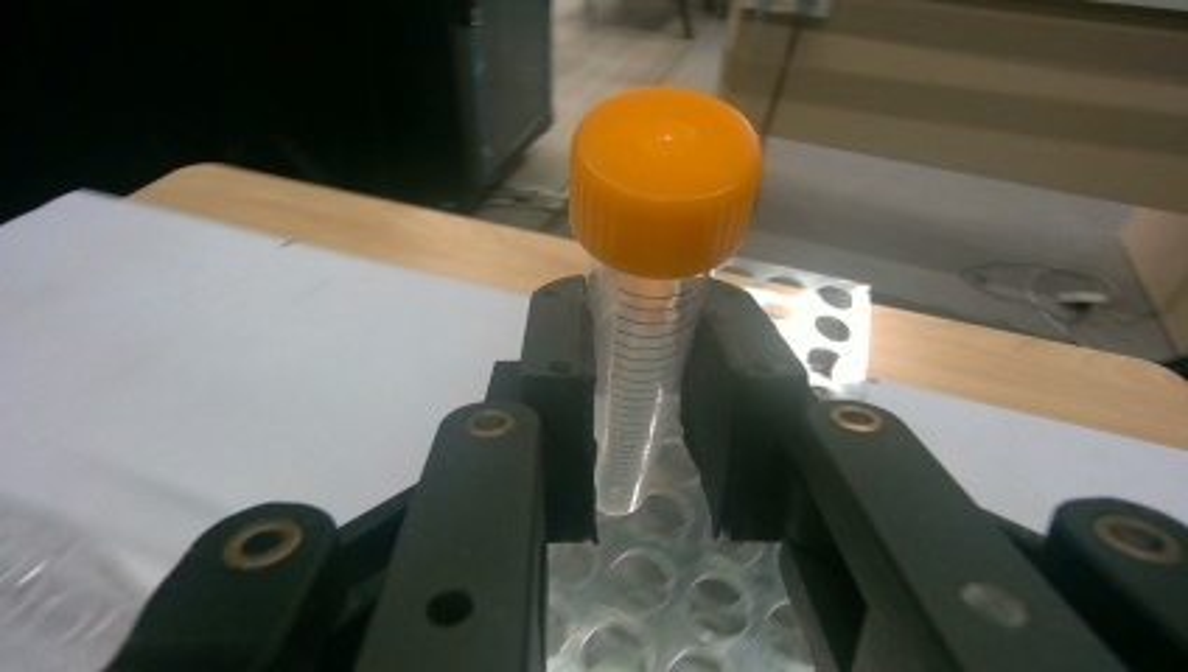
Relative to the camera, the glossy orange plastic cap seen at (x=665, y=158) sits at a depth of 5.7 cm.
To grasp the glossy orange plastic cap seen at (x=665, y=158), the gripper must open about 1.7 cm.
